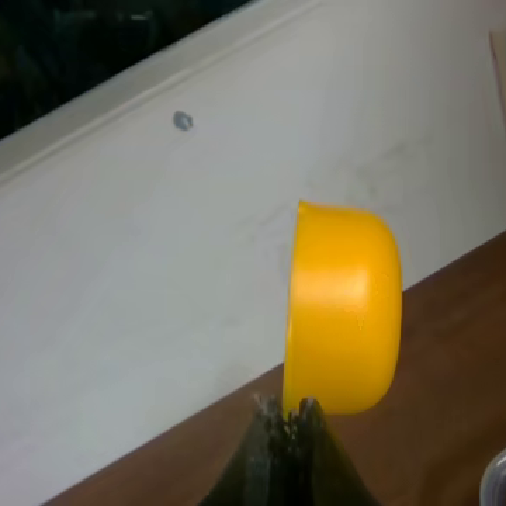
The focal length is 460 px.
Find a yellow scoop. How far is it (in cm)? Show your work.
Position in the image: (345, 315)
Edge pixels: (288, 306), (399, 314)
Size in the image = √((399 - 288)² + (314 - 306)²) = 111 px
Actual size ≈ 2.8 cm
Distance = focal length · actual size / size in the image = 460 · 2.8 / 111 = 11.6 cm
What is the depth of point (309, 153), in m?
0.504
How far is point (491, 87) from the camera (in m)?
0.533
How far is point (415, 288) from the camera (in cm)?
62.1
